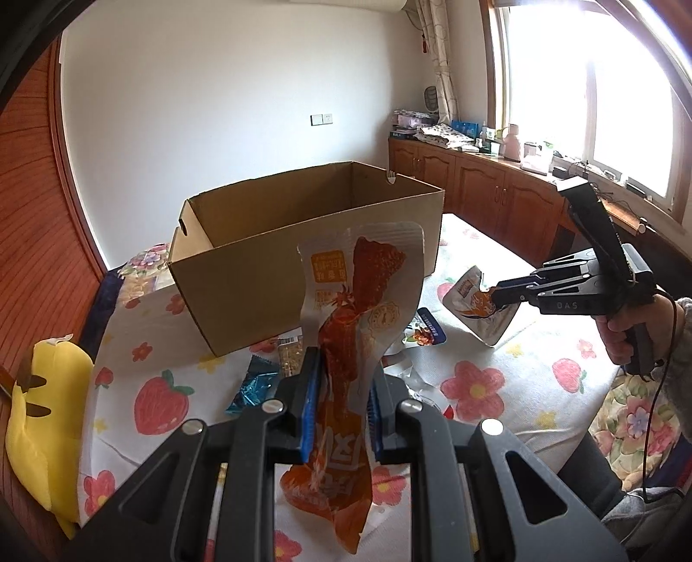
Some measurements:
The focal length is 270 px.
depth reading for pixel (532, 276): 23.1 centimetres.
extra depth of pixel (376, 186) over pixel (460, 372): 18.4 centimetres.
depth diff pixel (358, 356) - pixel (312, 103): -151.6 centimetres.
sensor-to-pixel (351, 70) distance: 154.6 centimetres.
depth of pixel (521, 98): 121.4 centimetres.
